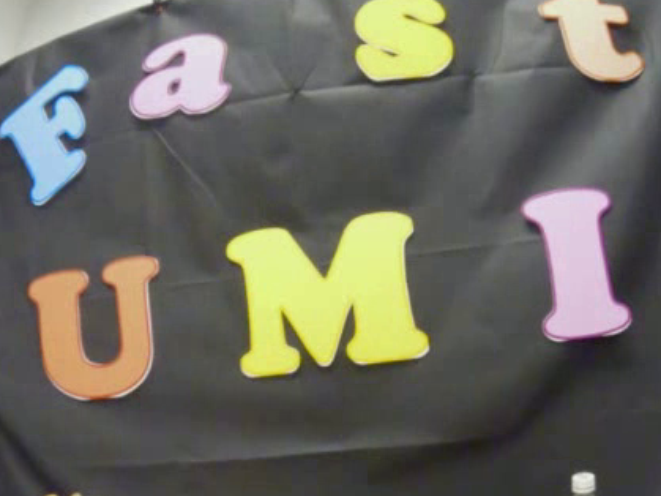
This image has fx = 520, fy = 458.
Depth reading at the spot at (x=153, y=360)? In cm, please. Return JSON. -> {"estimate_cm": 92.5}
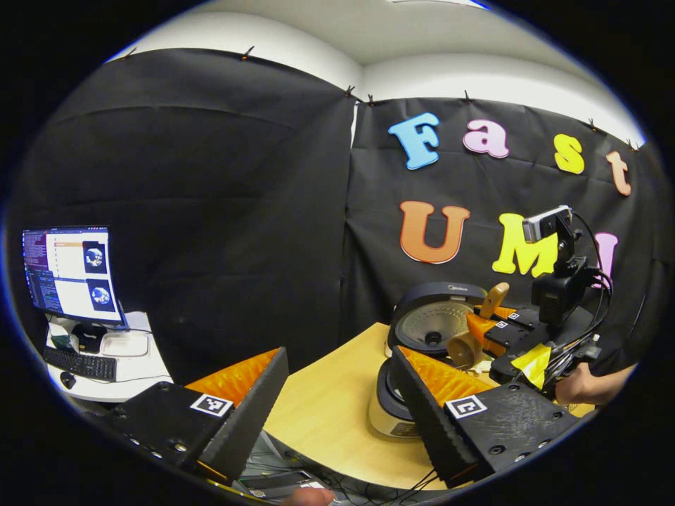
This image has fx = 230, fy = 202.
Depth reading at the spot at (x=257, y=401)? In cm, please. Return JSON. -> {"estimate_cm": 8.1}
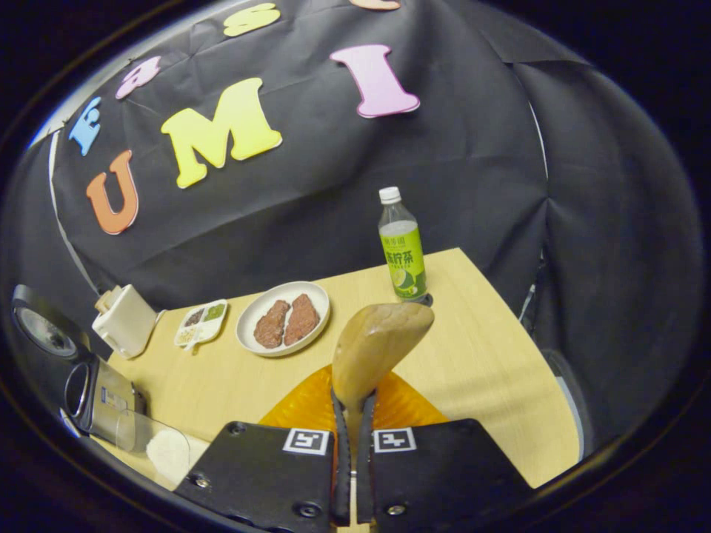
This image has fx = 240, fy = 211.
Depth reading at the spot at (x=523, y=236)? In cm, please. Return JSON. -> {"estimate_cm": 63.9}
